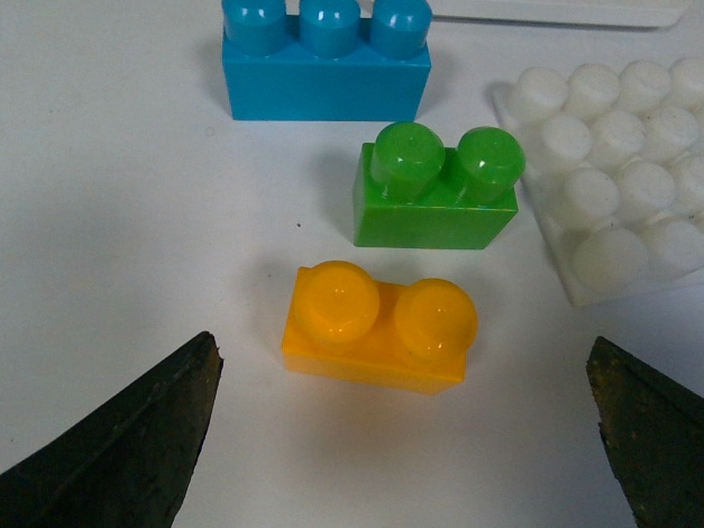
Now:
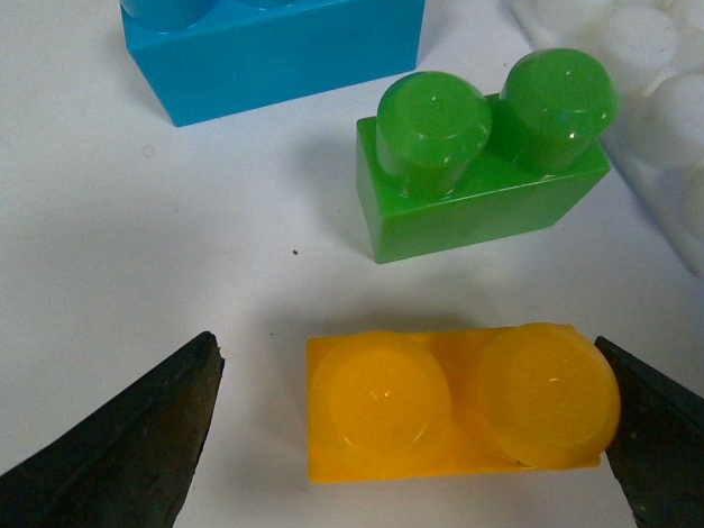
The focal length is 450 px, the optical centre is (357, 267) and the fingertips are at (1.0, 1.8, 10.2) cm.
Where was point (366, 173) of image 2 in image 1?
[361, 179]
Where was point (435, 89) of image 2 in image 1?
[412, 134]
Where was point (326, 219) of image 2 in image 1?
[326, 208]
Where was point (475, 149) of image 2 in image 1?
[431, 176]
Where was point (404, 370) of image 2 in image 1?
[356, 282]
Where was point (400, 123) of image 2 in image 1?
[388, 149]
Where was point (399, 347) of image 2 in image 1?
[356, 271]
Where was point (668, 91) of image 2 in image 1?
[574, 176]
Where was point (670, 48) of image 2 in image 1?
[584, 149]
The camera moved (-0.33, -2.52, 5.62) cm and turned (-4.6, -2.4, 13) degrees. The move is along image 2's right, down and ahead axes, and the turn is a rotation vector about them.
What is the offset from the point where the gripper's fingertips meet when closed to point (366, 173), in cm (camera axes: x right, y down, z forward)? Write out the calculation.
In image 1: (361, 179)
Lens distortion: small
With the camera's turn undone = (361, 179) rotated by (4.6, 2.4, -13) degrees = (356, 140)
Disparity in y = 140 - 173 = -33 px
Pixels from centre = 140 - 267 = -127 px
Depth = (focal length × move down - pixels from centre × move ahead) / disparity = (450 × (-2.52) - (-127) × 5.62) / (-33) = (-1134 - (-713.74)) / (-33) = -420.26 / (-33) = 12.7 cm
Right of the camera = (x - centre x) × depth / focal length = (366 - 357) × 12.7 / 450 = 0.3 cm
Down from the camera = (y - centre y) × depth / focal length = (173 - 267) × 12.7 / 450 = -2.7 cm
Offset = (right, down, depth) - fingertips = (0.3, -2.7, 12.7) - (1.0, 1.8, 10.2) = (-0.7, -4.5, 2.5) cm
Would closing now pinch that exact spot? no
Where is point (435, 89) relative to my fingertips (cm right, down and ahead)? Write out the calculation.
In image 1: (412, 134)
Lens distortion: small
With the camera's turn undone = (412, 134) rotated by (4.6, 2.4, -13) degrees = (396, 82)
Disparity in x = 396 - 435 = -39 px
Pixels from centre = 396 - 357 = 39 px
Depth = (focal length × move right - pixels from centre × move ahead) / disparity = (450 × (-0.33) - 39 × 5.62) / (-39) = (-148.5 - 219.18) / (-39) = -367.68 / (-39) = 9.4 cm
Right of the camera = (x - centre x) × depth / focal length = (435 - 357) × 9.4 / 450 = 1.6 cm
Down from the camera = (y - centre y) × depth / focal length = (89 - 267) × 9.4 / 450 = -3.7 cm
Offset = (right, down, depth) - fingertips = (1.6, -3.7, 9.4) - (1.0, 1.8, 10.2) = (0.6, -5.5, -0.8) cm
Would closing now pinch that exact spot? no
